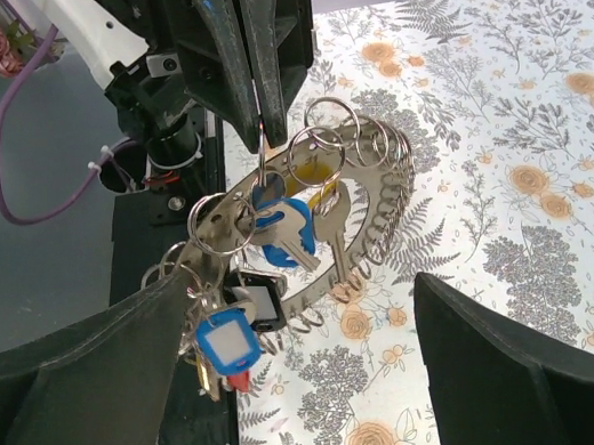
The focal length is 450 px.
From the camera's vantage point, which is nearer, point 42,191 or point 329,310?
point 329,310

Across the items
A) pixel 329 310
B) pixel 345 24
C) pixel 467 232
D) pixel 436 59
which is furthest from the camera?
pixel 345 24

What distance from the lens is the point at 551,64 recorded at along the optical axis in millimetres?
584

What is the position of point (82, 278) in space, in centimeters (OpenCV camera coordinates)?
(-22.9, 6.1, 48.0)

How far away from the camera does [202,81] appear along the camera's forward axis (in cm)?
19.6

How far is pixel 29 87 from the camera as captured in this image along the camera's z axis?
677 millimetres

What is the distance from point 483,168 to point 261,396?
34.1cm

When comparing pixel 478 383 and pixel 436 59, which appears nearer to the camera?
pixel 478 383

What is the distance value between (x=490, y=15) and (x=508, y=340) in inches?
27.53

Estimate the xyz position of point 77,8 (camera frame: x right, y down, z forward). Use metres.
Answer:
(-0.195, -0.190, 0.398)

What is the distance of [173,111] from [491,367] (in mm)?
423

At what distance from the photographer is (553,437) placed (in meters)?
0.065

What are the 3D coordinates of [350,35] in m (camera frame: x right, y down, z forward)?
(0.078, -0.275, 0.660)

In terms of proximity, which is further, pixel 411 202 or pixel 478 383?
pixel 411 202

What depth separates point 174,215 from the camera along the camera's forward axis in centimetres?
50.6

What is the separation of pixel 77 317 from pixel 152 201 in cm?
14.9

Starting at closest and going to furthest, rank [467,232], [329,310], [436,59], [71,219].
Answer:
1. [329,310]
2. [467,232]
3. [71,219]
4. [436,59]

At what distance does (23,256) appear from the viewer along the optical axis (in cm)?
50.5

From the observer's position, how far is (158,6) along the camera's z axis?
7.76 inches

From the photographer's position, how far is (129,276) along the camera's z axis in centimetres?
47.3

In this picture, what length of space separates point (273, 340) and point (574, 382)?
0.373 meters

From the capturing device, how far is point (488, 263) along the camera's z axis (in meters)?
0.438

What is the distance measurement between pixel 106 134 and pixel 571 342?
58.4 cm
